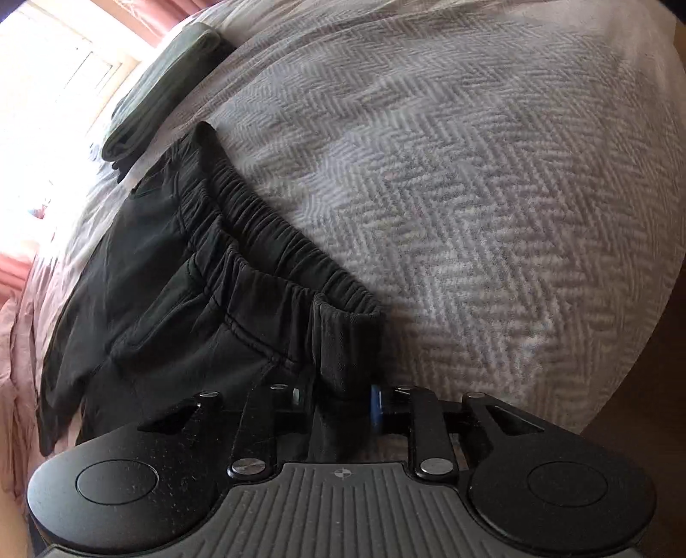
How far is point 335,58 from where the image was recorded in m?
0.239

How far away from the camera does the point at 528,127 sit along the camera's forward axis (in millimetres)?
139

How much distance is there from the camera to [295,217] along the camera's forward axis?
0.721 ft

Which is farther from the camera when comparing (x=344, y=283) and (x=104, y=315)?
(x=104, y=315)

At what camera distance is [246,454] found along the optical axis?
61 mm

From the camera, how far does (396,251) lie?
16.3 cm

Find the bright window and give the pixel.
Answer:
(43,86)

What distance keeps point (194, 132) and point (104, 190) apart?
0.411 meters

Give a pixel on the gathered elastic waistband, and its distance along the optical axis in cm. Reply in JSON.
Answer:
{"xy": [266, 240], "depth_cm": 22.2}

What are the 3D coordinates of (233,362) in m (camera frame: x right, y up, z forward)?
(-0.076, -0.044, 0.205)

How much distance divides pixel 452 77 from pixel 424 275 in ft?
0.488

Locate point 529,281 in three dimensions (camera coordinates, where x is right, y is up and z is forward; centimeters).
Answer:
(8.2, 0.7, 12.5)

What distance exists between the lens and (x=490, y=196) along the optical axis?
0.141m

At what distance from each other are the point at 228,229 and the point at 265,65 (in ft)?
0.785

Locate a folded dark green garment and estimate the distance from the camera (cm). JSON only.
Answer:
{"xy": [158, 94], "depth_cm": 39.0}

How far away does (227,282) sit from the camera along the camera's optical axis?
21.8cm

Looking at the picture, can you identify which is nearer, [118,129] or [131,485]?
[131,485]

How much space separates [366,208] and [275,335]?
93 mm

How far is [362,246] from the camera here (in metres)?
0.177

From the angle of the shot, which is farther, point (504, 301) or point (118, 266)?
point (118, 266)
